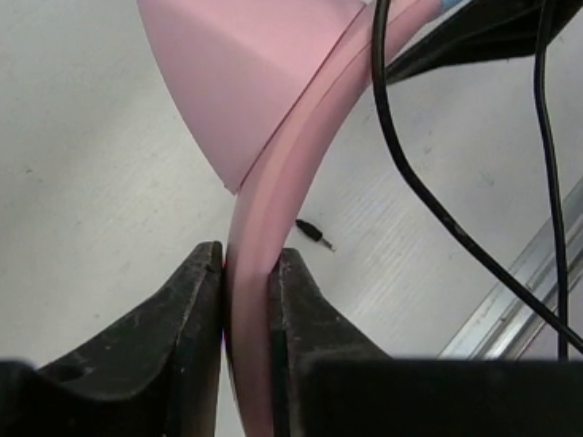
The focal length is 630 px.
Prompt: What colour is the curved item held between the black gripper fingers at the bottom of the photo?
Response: Pink

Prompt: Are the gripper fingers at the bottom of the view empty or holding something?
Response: Holding something

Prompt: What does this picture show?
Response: A black gripper holds a curved pink band with a pointed pink piece attached, above a pale surface with a small black plug-like item on it and black cords at the right.

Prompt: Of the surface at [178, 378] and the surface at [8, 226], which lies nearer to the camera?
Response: surface at [178, 378]

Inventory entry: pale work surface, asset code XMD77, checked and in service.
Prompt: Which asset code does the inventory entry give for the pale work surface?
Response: The asset code for the pale work surface is XMD77.

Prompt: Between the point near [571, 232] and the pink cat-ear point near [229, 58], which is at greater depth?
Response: point near [571, 232]

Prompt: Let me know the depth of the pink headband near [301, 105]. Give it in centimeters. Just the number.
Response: 12.1

